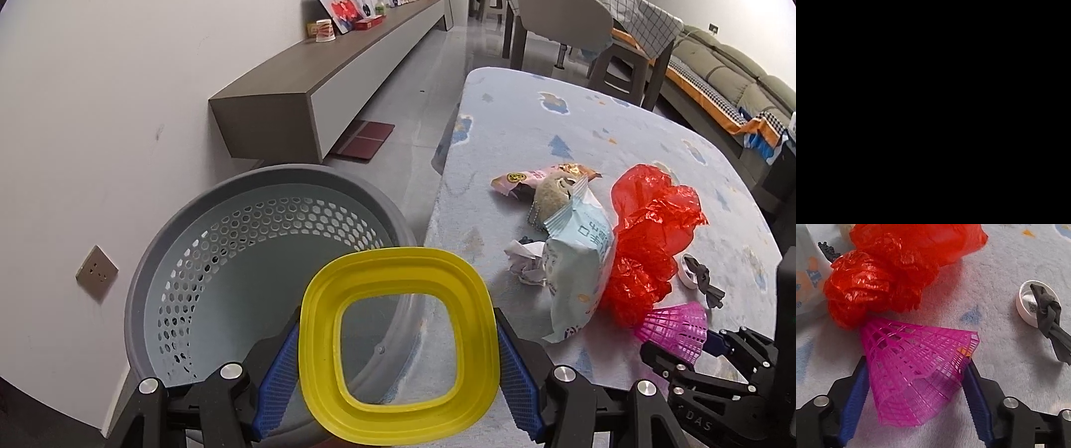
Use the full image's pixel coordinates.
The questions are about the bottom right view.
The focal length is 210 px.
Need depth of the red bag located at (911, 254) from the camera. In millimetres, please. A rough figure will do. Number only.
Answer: 104
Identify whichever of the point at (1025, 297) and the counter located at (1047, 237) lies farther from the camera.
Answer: counter located at (1047, 237)
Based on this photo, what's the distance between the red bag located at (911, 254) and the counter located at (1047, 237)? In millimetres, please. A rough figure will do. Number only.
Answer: 202
